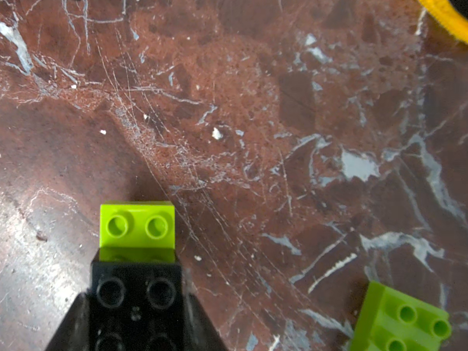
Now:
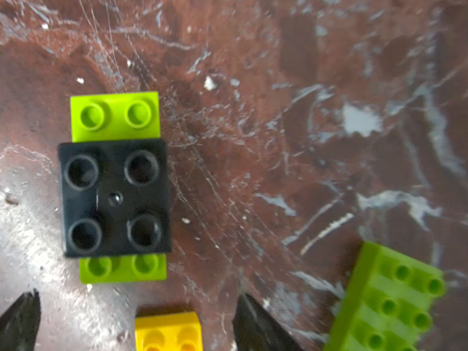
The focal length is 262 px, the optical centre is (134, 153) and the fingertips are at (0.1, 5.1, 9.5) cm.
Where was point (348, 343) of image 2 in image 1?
out of view
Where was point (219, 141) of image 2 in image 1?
[226, 184]
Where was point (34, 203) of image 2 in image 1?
[61, 240]
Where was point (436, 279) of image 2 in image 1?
[442, 321]
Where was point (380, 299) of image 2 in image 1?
[387, 339]
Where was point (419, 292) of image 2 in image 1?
[426, 334]
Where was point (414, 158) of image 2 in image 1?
[413, 201]
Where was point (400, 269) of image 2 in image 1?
[404, 310]
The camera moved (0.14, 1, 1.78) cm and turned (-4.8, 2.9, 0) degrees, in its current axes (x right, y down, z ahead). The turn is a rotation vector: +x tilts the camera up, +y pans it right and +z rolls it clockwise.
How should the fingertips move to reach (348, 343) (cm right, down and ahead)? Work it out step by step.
In image 1: out of view, so can't triangulate
Depth by eye ≈ 12.6 cm
Right of the camera ≈ 10.3 cm
Down from the camera ≈ 8.6 cm
Offset = (right, down, depth) - fingertips = (10.3, 8.6, 12.6) - (0.1, 5.1, 9.5) = (10.2, 3.5, 3.1) cm
Is that point where the fingertips would close? no
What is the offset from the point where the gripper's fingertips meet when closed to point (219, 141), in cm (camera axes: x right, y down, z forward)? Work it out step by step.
In image 1: (226, 184)
Lens distortion: small, but non-square pixels can throw off triangulation
Depth by eye ≈ 13.3 cm
Right of the camera = (x - centre x) · depth / focal length = (219 - 134) · 13.3 / 262 = 4.3 cm
Down from the camera = (y - centre y) · depth / focal length = (141 - 153) · 13.3 / 262 = -0.6 cm
Offset = (right, down, depth) - fingertips = (4.3, -0.6, 13.3) - (0.1, 5.1, 9.5) = (4.2, -5.7, 3.8) cm
Is that point where the fingertips would close? no
